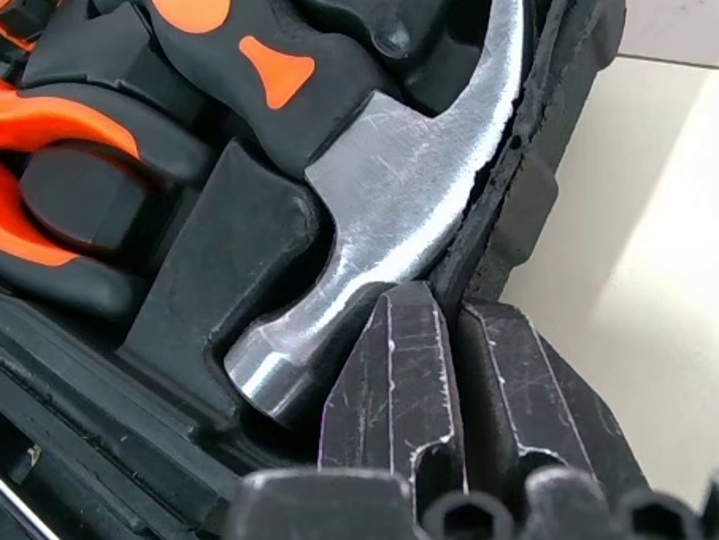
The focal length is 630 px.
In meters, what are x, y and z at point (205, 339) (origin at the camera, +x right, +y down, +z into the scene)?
(-0.030, 0.014, 0.124)

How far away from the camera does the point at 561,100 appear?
101mm

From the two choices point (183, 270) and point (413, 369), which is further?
point (183, 270)

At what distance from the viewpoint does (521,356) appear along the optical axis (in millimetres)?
76

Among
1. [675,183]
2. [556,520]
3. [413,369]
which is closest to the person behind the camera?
[556,520]

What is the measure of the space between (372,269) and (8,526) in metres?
0.103

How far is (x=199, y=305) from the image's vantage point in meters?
0.128

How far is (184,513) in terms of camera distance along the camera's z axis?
0.391ft

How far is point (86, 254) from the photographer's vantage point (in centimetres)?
15.0

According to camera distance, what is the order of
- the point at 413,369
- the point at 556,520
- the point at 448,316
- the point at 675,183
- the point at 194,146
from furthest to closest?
the point at 194,146 → the point at 675,183 → the point at 448,316 → the point at 413,369 → the point at 556,520

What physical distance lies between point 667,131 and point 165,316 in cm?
11.0

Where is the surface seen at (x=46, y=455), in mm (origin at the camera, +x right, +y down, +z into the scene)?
(-65, 39, 133)

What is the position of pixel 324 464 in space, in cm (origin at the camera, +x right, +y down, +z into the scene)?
(-0.3, 2.0, 6.3)

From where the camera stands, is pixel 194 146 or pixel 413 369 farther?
pixel 194 146

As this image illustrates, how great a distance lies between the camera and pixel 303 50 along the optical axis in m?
0.137

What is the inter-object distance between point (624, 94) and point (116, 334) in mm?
121

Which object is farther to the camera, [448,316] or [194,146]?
[194,146]

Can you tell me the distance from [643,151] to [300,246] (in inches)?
2.87

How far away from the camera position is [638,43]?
13.7cm

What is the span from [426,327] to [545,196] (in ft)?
0.126

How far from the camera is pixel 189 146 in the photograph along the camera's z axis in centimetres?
14.8

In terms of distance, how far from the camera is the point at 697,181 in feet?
0.391

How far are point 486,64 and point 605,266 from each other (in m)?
0.045
